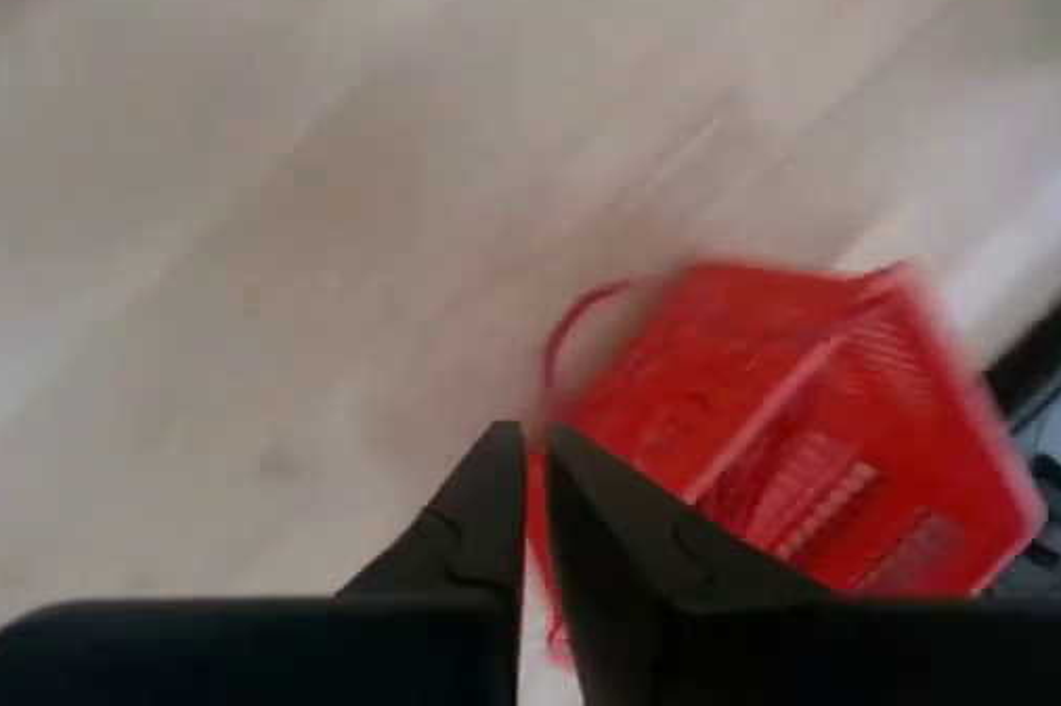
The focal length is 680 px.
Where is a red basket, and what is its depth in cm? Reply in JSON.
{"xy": [739, 434], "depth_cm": 15.7}
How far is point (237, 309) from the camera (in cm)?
15.3
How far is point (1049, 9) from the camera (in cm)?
22.1
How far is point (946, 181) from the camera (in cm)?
23.4
